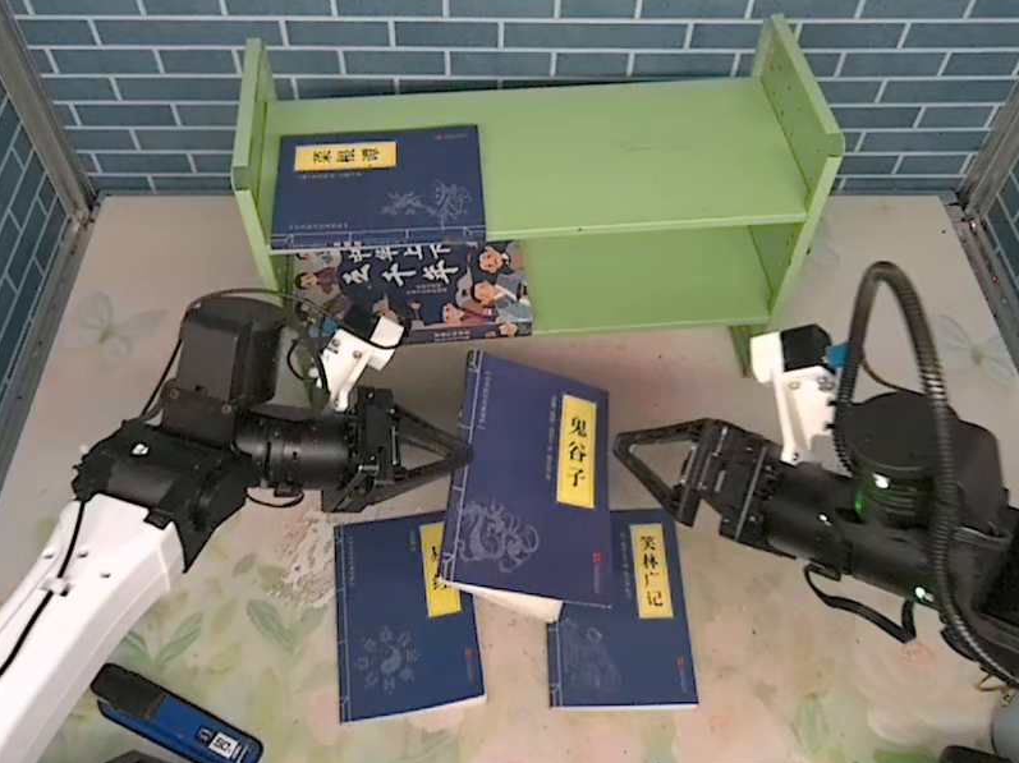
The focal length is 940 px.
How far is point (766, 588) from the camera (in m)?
0.905
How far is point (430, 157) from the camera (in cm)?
87.3
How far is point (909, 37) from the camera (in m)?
1.103
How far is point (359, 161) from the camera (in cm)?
87.3
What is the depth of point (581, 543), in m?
0.720
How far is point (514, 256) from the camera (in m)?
0.999
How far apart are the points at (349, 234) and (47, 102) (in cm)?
58.0
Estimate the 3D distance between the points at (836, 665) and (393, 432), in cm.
49.3
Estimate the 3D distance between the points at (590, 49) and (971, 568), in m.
0.786
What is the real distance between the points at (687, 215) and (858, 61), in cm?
43.8
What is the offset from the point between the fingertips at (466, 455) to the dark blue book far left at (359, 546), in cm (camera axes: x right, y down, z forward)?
-11.1, 12.9, 21.1
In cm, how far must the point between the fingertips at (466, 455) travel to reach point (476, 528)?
5.5
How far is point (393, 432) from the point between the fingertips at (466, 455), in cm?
6.9
